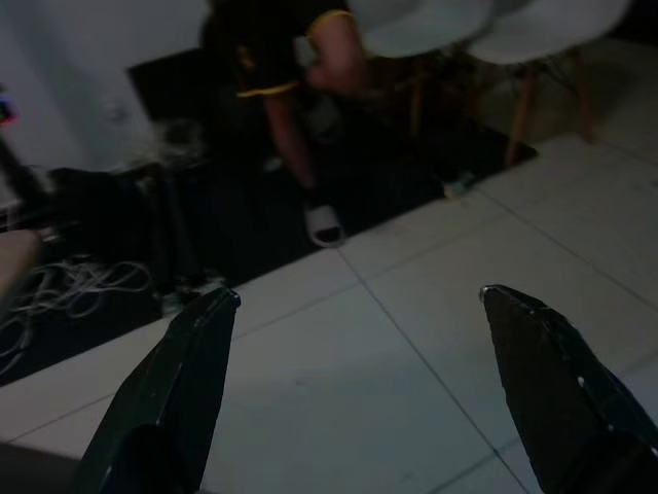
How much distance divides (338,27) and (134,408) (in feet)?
3.335

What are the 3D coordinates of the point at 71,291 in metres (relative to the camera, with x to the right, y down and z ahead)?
(-0.910, 0.152, 1.443)

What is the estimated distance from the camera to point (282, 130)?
127.0cm

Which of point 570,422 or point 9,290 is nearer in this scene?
point 570,422

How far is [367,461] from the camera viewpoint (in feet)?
3.031

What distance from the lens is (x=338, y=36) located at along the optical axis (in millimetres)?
944

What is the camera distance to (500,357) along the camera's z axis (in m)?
0.105

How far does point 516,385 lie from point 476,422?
964mm

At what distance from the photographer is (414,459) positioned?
914 mm

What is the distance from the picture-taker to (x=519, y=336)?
0.308ft

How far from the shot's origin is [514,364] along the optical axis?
0.096 metres

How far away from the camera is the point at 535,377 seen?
87 millimetres

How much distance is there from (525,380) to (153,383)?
75 millimetres

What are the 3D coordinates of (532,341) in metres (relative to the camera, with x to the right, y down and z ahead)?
(0.041, 0.020, 0.089)

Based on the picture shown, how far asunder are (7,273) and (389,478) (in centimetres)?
80.5

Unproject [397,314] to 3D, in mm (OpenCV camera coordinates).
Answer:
(172, 187, 1187)

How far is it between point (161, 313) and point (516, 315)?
1.380 meters

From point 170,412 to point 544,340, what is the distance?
71 millimetres

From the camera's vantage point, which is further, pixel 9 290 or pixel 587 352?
pixel 9 290

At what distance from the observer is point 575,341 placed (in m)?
0.080
